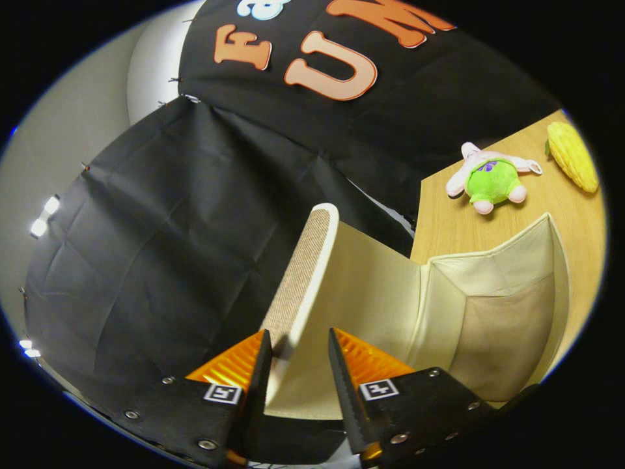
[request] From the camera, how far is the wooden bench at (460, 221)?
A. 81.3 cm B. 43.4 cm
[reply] B. 43.4 cm
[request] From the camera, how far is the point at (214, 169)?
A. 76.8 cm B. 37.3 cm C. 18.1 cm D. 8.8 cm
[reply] A. 76.8 cm
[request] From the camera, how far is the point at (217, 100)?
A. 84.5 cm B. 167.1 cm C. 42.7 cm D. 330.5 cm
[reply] A. 84.5 cm
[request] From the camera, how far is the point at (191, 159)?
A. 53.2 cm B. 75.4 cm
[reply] B. 75.4 cm
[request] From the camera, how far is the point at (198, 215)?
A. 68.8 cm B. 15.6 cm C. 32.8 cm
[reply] A. 68.8 cm
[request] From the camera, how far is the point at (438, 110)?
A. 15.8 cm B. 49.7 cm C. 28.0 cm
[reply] B. 49.7 cm
